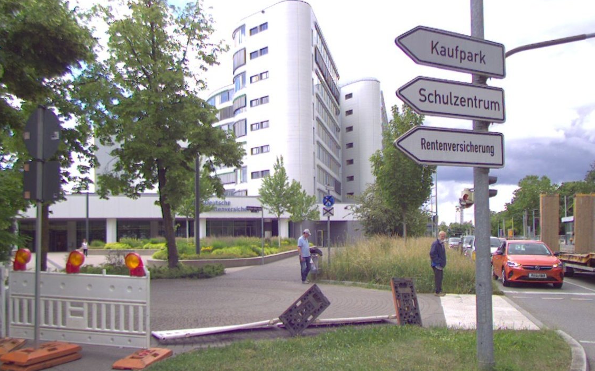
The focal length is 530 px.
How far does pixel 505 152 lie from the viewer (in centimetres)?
557

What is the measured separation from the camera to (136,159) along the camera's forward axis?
71.3 feet

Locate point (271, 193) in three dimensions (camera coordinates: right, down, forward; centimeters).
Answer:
(-194, 59, 3926)

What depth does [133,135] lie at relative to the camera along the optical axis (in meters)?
18.9

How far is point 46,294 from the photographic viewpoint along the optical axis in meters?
6.93

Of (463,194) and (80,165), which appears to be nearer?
(463,194)

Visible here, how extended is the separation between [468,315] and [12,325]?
814cm

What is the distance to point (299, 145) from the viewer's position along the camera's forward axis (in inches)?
2742

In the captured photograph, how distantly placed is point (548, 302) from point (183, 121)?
1371cm

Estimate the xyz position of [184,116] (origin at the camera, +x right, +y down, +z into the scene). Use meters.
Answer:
(-4.17, -2.43, 19.42)

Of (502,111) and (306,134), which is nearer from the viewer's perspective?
(502,111)

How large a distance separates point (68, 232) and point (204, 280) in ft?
168

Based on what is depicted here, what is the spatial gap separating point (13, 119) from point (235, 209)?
143ft

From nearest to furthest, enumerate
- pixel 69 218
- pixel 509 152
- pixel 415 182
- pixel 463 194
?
1. pixel 509 152
2. pixel 463 194
3. pixel 415 182
4. pixel 69 218

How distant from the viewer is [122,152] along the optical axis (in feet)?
70.5

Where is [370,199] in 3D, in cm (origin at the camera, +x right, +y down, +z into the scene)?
(598, 115, 4314)

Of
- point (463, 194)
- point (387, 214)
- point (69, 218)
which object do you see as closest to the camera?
point (463, 194)

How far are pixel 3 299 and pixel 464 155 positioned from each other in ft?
20.4

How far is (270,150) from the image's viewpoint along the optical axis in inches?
2809

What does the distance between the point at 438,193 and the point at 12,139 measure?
32679 mm

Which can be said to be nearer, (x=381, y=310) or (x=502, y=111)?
(x=502, y=111)

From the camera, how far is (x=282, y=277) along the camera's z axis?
740 inches

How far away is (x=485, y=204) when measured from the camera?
37.1ft
